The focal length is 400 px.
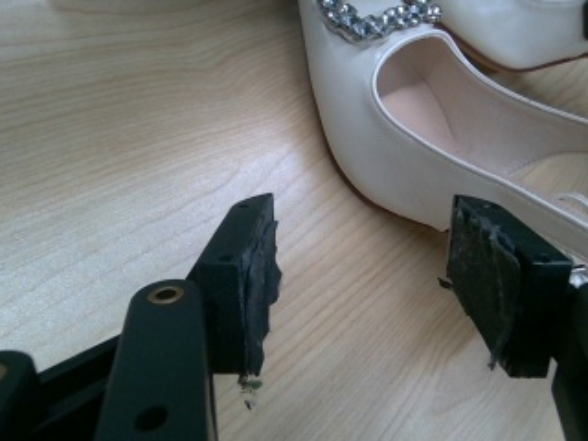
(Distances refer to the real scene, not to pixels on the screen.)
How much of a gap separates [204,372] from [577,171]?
29.4cm

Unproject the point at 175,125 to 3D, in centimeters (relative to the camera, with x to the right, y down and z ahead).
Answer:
(-4.8, -3.9, 16.6)

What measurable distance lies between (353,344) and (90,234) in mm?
105

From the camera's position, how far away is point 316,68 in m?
0.18

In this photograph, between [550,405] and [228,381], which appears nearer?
[228,381]

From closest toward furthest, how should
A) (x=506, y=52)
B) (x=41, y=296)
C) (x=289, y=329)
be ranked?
(x=41, y=296) < (x=289, y=329) < (x=506, y=52)

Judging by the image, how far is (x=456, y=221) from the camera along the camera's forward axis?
97mm

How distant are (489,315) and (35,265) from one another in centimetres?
13.3

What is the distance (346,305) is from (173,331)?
0.360 feet

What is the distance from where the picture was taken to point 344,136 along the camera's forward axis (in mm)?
173

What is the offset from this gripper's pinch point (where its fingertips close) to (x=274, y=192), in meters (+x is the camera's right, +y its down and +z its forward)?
(-0.026, -0.019, 0.059)

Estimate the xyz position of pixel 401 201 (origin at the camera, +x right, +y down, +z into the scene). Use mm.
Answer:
(46, -8, 165)

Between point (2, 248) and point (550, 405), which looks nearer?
point (2, 248)

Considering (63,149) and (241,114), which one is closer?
(63,149)

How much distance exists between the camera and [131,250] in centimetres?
14.3

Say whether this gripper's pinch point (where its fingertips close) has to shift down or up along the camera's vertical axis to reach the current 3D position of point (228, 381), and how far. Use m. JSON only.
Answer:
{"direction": "down", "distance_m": 0.049}

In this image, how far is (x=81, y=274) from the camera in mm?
135

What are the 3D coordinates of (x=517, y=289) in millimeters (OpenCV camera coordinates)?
(41, 13, 70)

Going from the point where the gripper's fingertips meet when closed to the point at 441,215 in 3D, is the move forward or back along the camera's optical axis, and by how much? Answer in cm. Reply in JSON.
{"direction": "forward", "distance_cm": 4.1}

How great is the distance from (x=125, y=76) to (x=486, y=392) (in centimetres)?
20.6

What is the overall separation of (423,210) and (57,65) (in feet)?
0.50

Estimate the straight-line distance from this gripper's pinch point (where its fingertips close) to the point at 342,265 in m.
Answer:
0.06

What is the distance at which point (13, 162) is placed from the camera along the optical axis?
0.14m

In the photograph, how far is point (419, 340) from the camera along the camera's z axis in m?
0.17

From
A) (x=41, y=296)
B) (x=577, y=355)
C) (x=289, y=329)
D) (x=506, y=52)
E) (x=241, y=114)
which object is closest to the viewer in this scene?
(x=577, y=355)

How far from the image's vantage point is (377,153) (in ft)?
0.54

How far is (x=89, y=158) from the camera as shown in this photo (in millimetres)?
149
